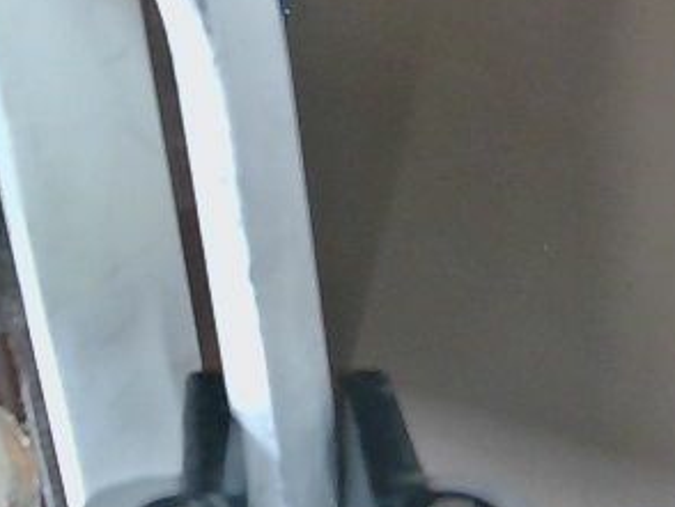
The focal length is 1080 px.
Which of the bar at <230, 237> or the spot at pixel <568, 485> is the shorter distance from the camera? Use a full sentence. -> The bar at <230, 237> and the spot at pixel <568, 485> differ in depth, and the closer of them is the bar at <230, 237>.
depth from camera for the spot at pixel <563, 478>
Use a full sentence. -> The image puts the spot at pixel <563, 478> at a depth of 336 millimeters.
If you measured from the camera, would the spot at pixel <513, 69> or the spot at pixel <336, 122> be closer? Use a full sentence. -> Of the spot at pixel <513, 69> and the spot at pixel <336, 122>, the camera is closer to the spot at pixel <513, 69>.
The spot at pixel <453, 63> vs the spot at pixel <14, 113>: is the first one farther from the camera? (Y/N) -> Y
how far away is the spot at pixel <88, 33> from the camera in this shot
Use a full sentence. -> The camera is separated from the spot at pixel <88, 33> by 133 millimeters.
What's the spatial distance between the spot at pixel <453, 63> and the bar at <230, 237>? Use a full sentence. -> As the crow flies, the spot at pixel <453, 63> to the bar at <230, 237> is 187 millimeters.
